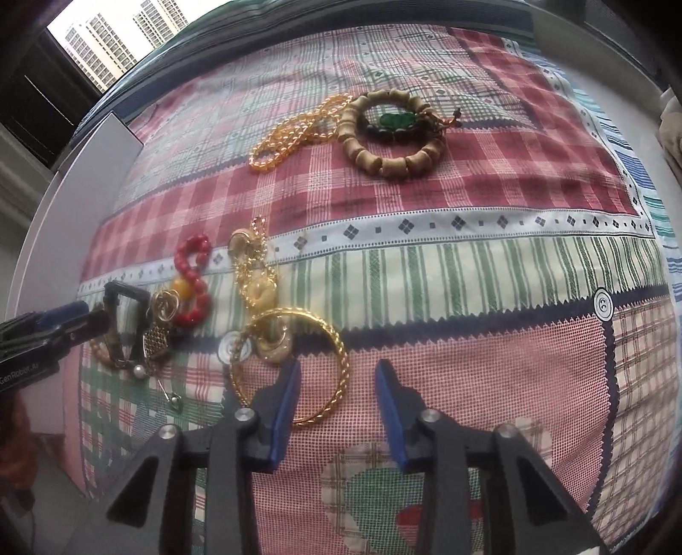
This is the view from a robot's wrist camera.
1. Determine whether pixel (369, 199) or pixel (188, 127) is closer to the camera.
pixel (369, 199)
2. Please report the distance between the lens and pixel (388, 494). I need it in centimeters. Number only.
10.6
3. Depth to pixel (530, 337), please. I need it in centimeters. Number only.
11.5
4. Distance from pixel (530, 337) to pixel (368, 407) (centimeters)? Number only.
9.8
5. Need depth of pixel (306, 450) from the camera. I need it in centimeters. Number only.
12.2
6. What is the true 3D distance from pixel (306, 450) to pixel (188, 127) (centimeters)? Number only.
39.5
7. Would you say pixel (368, 407) sits under 20 cm away from the camera? Answer yes or no.
Yes
8. If I'm looking through this camera, how far away is pixel (432, 387) (centimeters)? Number only.
11.9
